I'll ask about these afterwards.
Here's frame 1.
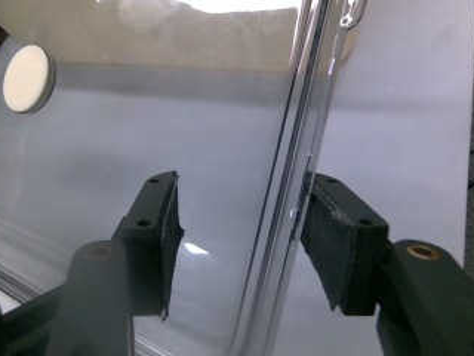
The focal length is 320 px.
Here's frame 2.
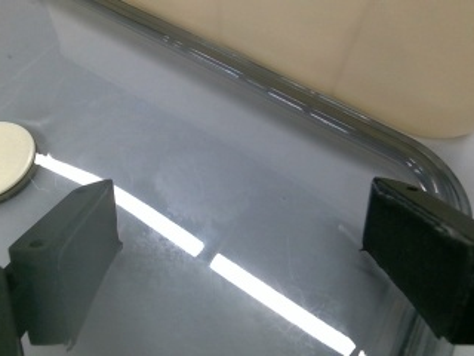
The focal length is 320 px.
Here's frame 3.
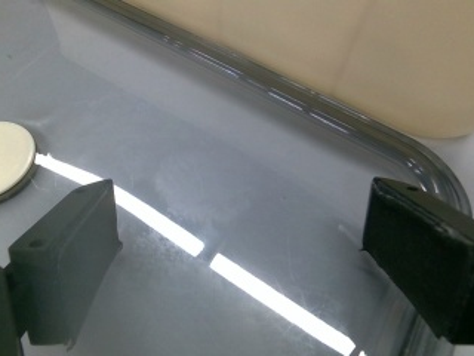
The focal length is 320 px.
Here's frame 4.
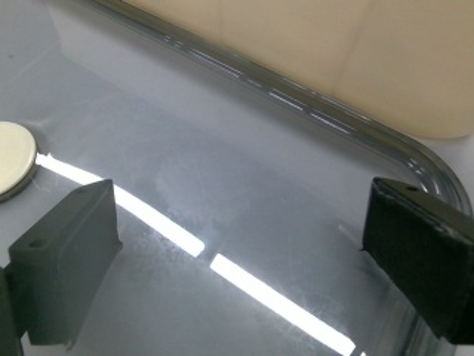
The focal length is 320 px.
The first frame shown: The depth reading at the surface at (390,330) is 0.072 meters.
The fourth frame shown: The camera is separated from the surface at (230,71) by 0.147 meters.
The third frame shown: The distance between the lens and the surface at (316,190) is 0.119 meters.
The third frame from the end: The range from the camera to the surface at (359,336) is 0.095 meters.
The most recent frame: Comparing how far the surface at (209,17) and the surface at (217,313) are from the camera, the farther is the surface at (209,17).
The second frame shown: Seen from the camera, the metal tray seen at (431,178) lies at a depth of 0.118 meters.
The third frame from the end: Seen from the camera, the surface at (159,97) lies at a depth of 0.137 meters.
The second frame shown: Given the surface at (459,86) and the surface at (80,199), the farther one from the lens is the surface at (459,86).
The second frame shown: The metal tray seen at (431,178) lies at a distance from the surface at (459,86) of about 0.031 meters.
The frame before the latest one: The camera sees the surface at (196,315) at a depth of 0.094 meters.
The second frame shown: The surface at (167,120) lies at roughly 0.131 meters from the camera.
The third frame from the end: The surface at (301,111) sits 0.138 meters from the camera.
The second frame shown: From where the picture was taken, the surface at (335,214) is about 0.115 meters away.
